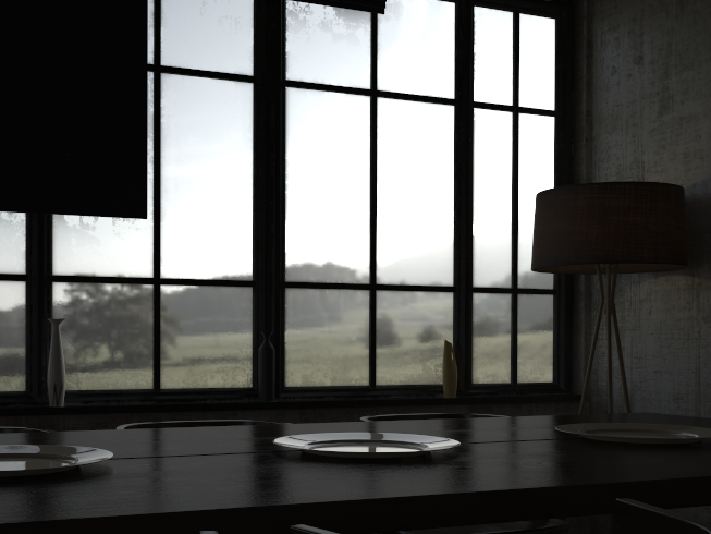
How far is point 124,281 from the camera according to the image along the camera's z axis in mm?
4597

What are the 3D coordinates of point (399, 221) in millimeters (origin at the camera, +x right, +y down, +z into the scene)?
(233, -242, 5305)

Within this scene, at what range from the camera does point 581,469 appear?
236 centimetres

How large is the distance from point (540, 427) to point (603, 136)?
8.80 ft

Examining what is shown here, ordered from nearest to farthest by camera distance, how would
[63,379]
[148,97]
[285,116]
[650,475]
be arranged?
[650,475] → [63,379] → [148,97] → [285,116]

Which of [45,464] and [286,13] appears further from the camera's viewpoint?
[286,13]

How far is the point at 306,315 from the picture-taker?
16.5 ft

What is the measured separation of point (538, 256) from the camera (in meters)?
4.91

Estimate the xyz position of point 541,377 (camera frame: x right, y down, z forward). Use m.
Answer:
(1.08, 0.64, 5.66)

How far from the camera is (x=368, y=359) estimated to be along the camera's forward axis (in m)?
5.17

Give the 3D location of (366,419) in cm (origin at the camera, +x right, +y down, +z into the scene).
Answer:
(5, 62, 395)

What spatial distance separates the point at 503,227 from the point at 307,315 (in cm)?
132

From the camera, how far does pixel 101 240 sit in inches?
180

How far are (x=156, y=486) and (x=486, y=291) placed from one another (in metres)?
3.73

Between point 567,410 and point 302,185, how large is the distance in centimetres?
202

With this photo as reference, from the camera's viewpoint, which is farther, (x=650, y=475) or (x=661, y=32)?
(x=661, y=32)

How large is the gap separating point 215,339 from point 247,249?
491mm

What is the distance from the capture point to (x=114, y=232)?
4.60m

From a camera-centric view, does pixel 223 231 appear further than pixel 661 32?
No

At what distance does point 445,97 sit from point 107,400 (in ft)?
8.19

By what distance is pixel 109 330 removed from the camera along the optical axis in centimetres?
455

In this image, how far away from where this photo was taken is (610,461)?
2513 millimetres

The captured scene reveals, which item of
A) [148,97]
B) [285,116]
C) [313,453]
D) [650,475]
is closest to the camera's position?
[650,475]
